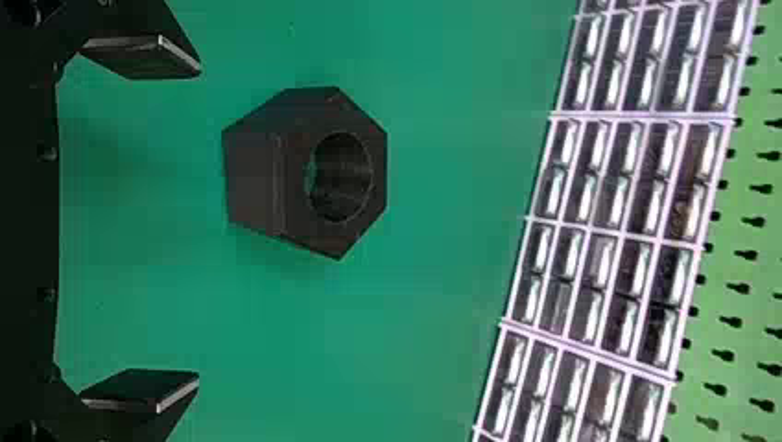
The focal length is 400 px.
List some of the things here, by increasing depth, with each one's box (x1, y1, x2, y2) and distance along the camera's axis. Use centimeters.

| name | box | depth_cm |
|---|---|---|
| black hexagonal nut | [223, 87, 387, 260] | 27.1 |
| white grid tray | [472, 0, 758, 442] | 54.5 |
| green perforated board | [666, 0, 782, 442] | 56.2 |

